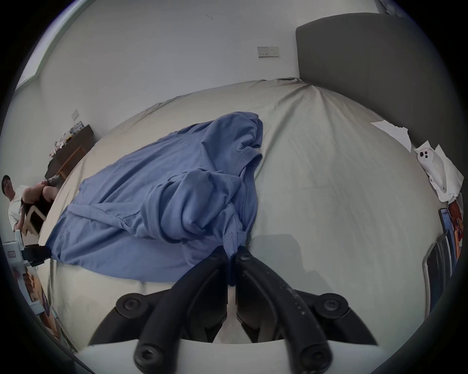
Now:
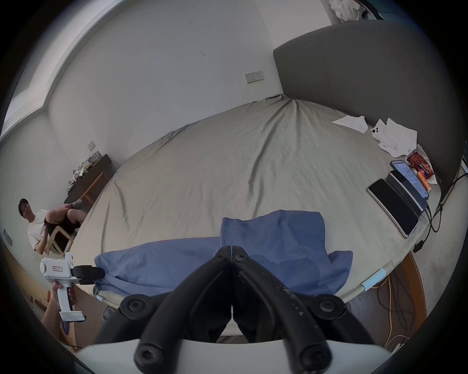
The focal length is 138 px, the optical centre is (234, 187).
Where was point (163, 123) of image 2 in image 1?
[151, 93]
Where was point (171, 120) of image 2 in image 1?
[160, 89]
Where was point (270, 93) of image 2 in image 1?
[284, 74]
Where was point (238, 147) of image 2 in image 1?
hidden
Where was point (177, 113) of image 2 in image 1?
[168, 81]
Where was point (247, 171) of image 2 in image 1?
hidden
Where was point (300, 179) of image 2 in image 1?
[348, 232]
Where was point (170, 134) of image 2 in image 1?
[157, 105]
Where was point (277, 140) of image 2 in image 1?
[297, 129]
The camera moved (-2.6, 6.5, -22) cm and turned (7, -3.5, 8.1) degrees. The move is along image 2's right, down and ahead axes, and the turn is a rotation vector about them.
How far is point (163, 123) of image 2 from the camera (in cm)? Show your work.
Same point in image 1: (151, 93)
Lens distortion: too large to triangulate
Depth: about 124.6 cm
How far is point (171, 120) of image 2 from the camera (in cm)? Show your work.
Same point in image 1: (160, 89)
Lens distortion: too large to triangulate
Depth: about 124.1 cm
